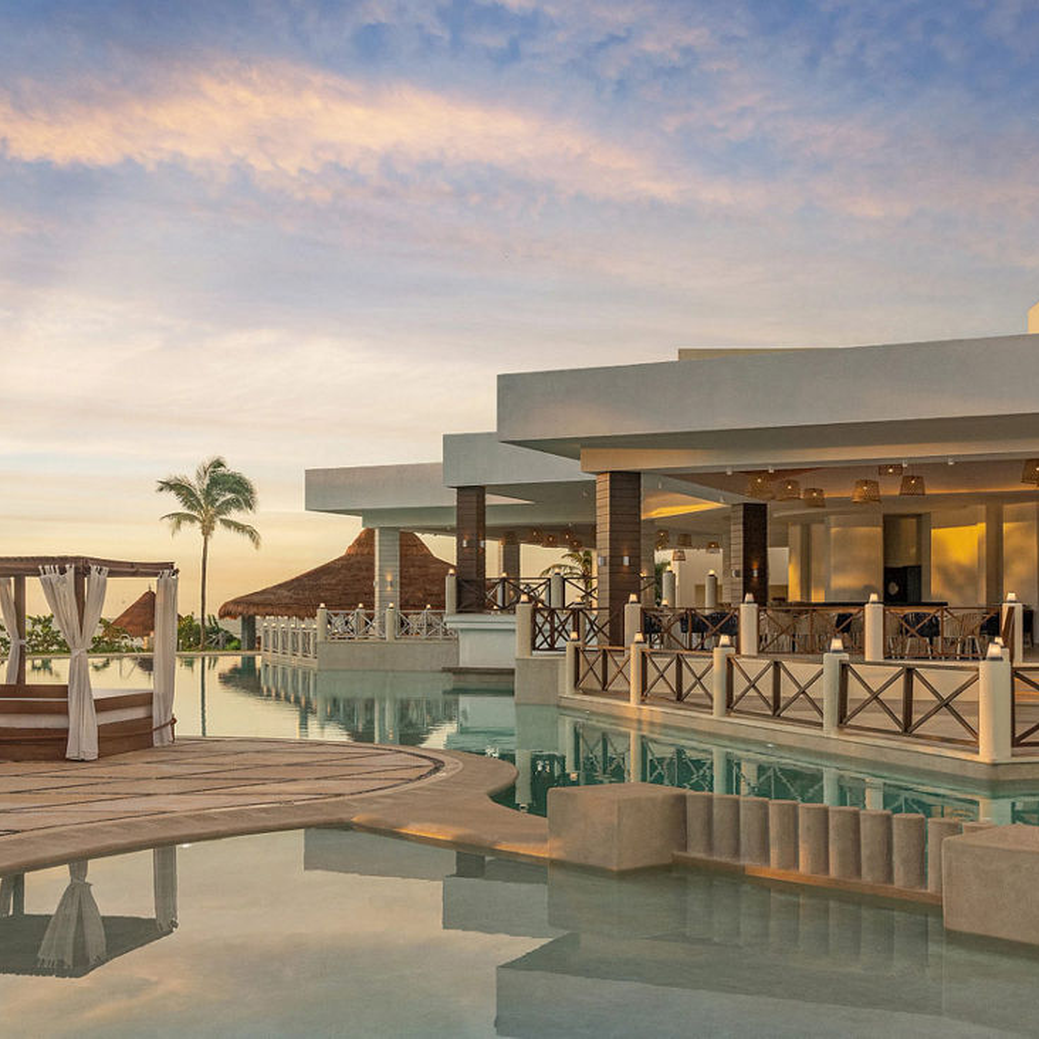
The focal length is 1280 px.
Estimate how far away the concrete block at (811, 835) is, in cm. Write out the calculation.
Opposite edges: (813, 803), (813, 874)
Actual span ≈ 39.1 cm
Span in the image = 874 − 803 = 71 px
Distance from the camera = focal length × actual span / span in the image = 1280 × 39.1 / 71 = 704.9 cm
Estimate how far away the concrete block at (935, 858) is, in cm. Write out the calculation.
Opposite edges: (940, 817), (940, 893)
Actual span ≈ 39.0 cm
Span in the image = 893 − 817 = 76 px
Distance from the camera = focal length × actual span / span in the image = 1280 × 39.0 / 76 = 656.8 cm
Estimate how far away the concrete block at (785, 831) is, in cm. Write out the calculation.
Opposite edges: (783, 800), (783, 869)
Actual span ≈ 39.0 cm
Span in the image = 869 − 800 = 69 px
Distance from the camera = focal length × actual span / span in the image = 1280 × 39.0 / 69 = 723.5 cm
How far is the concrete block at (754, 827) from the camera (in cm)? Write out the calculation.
Opposite edges: (754, 797), (754, 865)
Actual span ≈ 39.1 cm
Span in the image = 865 − 797 = 68 px
Distance from the camera = focal length × actual span / span in the image = 1280 × 39.1 / 68 = 736.0 cm
